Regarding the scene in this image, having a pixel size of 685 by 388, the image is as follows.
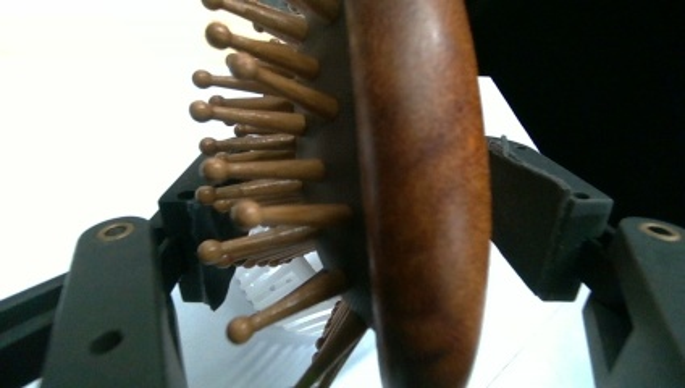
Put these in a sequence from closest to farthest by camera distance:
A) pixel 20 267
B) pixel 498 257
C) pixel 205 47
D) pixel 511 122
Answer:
pixel 20 267, pixel 205 47, pixel 498 257, pixel 511 122

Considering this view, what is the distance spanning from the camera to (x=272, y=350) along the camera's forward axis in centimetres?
19.3

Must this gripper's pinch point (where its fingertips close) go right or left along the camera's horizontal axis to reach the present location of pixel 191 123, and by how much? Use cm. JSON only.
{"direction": "left", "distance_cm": 10.6}

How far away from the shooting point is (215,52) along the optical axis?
292 mm

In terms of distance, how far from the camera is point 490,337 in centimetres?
28.4

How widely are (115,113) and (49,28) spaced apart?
8.6cm

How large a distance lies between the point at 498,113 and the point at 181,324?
481mm

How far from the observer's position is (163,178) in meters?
0.207

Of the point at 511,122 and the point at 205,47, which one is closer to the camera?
the point at 205,47

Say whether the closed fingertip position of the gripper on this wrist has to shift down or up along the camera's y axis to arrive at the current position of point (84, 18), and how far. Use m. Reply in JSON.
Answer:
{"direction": "up", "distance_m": 0.120}

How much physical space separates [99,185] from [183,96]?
85mm

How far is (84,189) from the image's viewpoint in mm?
182

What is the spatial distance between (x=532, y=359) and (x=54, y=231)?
35.0cm

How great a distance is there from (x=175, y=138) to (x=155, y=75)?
52 millimetres

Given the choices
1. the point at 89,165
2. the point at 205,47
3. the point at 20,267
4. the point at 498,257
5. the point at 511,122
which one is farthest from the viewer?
the point at 511,122

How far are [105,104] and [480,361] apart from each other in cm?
31.3

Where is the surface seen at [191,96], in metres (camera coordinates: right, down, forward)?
(-0.105, -0.068, 0.244)

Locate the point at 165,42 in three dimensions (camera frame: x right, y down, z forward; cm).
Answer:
(-13.8, -11.8, 27.1)

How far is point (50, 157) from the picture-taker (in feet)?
0.592

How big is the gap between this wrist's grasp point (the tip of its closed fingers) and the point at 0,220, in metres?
0.169

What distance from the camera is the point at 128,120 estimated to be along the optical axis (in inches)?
8.33

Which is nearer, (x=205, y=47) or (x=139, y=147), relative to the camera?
(x=139, y=147)

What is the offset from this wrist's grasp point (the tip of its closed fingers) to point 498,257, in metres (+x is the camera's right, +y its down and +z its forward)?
(0.147, 0.066, 0.232)

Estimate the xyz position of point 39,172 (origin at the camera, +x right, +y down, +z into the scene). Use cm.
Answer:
(-15.3, -1.1, 17.5)

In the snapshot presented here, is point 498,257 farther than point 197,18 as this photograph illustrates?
Yes

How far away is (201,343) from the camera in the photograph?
17.7cm

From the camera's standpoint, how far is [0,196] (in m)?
0.162
